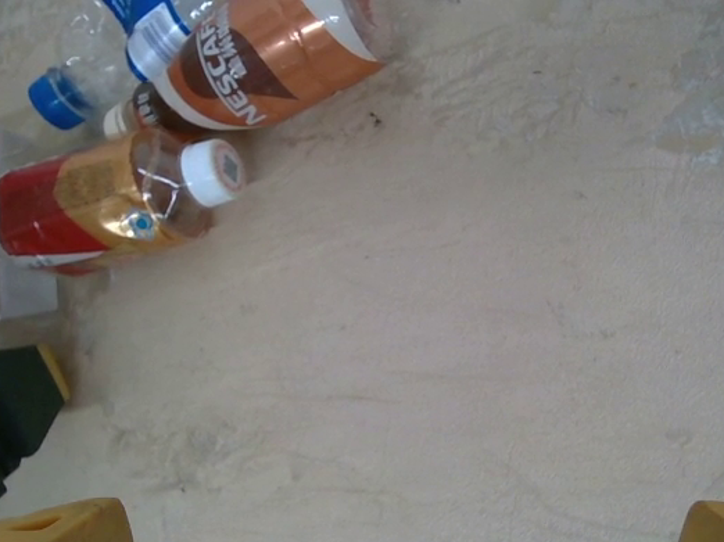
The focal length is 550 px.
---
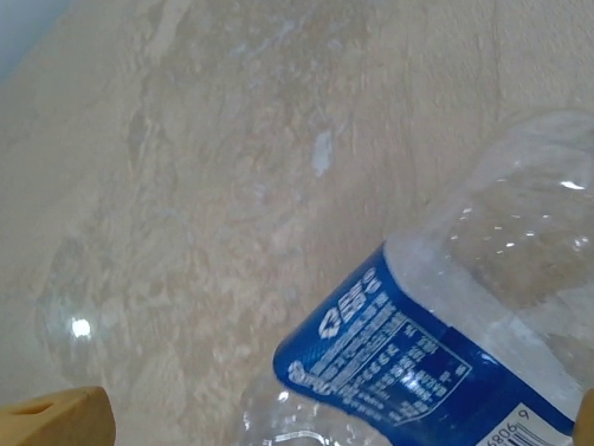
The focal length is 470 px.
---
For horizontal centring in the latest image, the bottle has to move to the left.
